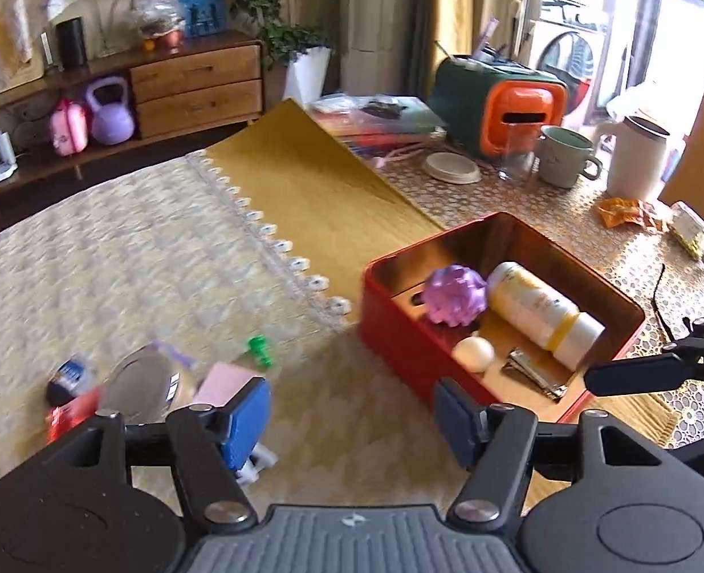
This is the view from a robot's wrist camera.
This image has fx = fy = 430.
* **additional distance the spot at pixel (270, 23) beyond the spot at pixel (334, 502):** 123.0 cm
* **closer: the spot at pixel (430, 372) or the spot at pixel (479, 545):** the spot at pixel (479, 545)
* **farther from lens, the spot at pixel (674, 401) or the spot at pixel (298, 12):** the spot at pixel (298, 12)
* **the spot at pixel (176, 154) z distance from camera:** 151.9 cm
